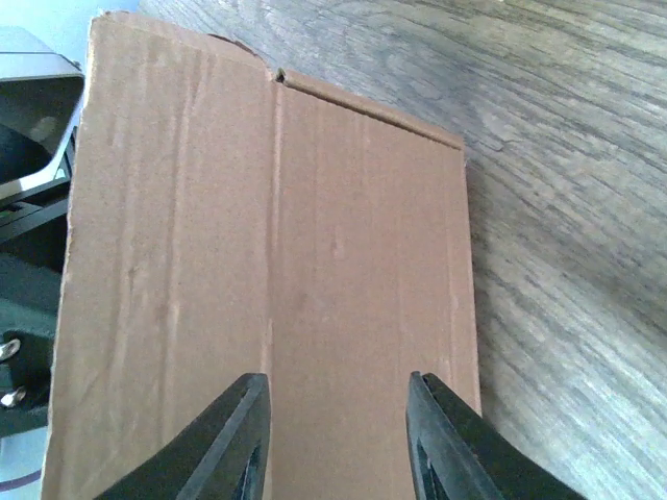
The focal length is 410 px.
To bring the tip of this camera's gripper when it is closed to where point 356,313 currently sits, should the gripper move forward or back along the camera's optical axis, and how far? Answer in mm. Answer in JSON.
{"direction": "forward", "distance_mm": 36}

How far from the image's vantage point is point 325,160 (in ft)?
0.45

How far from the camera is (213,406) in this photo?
7.4 centimetres

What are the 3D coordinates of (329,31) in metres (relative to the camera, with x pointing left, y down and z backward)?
(0.001, -0.143, -0.264)

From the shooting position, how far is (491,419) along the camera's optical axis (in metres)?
0.17

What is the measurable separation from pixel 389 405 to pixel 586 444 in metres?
0.08

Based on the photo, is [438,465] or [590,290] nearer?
[438,465]

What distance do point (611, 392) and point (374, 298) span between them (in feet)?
0.30

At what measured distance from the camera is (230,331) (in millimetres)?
108

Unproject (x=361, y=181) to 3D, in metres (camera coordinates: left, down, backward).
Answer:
(-0.011, -0.024, -0.144)

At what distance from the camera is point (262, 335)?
0.369 feet

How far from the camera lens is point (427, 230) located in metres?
0.15

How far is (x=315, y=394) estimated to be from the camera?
11.8 centimetres

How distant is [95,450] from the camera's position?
83 millimetres

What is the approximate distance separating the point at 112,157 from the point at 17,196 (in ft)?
0.28

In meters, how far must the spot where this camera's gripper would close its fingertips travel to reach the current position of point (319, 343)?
0.03

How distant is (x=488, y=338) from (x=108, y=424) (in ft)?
0.47

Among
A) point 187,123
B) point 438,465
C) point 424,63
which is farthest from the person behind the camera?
point 424,63

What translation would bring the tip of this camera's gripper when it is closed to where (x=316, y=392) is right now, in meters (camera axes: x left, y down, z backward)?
(0.006, 0.007, -0.023)

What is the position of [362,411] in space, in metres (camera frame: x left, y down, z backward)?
(-0.009, 0.050, -0.125)

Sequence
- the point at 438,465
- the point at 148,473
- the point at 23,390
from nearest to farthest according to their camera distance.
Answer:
the point at 148,473, the point at 438,465, the point at 23,390

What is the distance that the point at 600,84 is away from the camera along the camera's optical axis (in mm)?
157

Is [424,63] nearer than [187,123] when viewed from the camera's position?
No

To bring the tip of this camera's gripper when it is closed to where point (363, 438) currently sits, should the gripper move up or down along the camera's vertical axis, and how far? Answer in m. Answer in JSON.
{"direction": "down", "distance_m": 0.023}

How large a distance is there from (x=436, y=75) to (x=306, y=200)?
0.12 metres

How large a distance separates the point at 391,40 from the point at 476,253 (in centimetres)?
13.4

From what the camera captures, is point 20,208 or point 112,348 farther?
point 20,208
